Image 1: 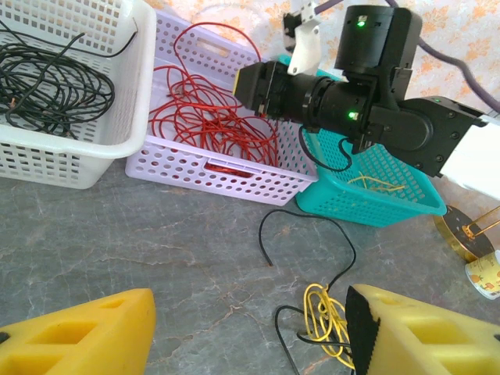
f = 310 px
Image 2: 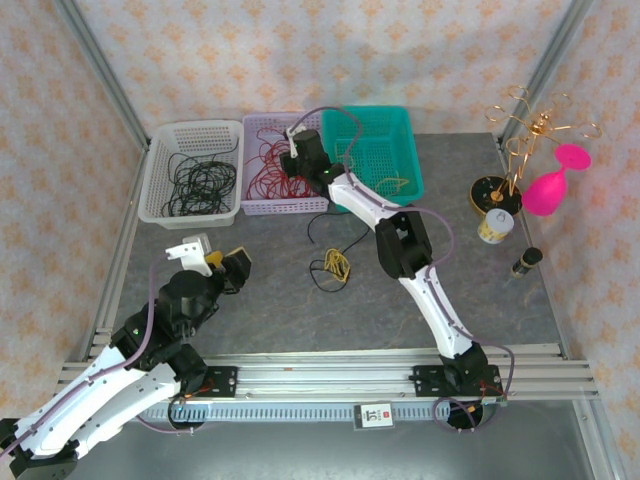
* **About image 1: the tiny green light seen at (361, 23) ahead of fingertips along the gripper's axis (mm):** 252
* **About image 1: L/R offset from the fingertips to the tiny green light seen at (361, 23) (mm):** 101 to the right
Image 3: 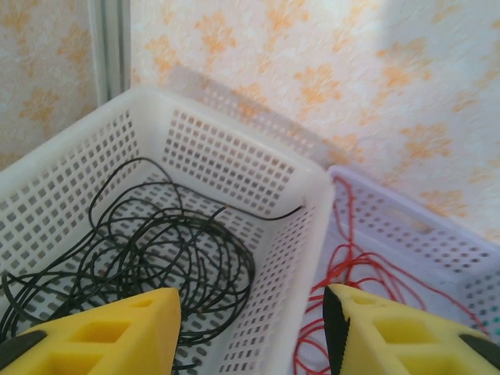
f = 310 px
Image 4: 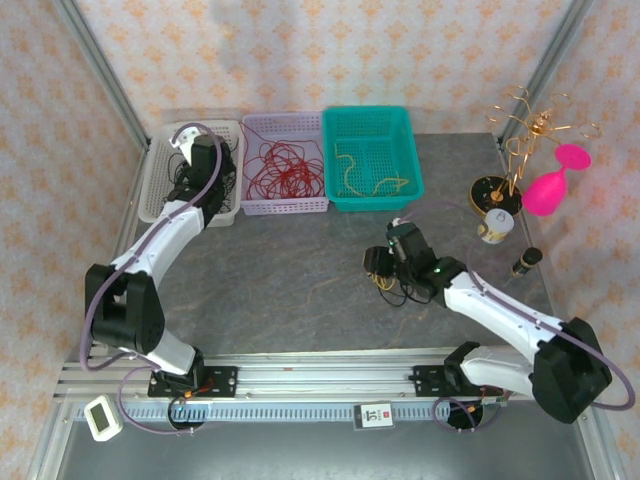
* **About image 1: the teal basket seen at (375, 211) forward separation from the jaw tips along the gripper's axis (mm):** 357
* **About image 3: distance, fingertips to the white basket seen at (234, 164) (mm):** 300
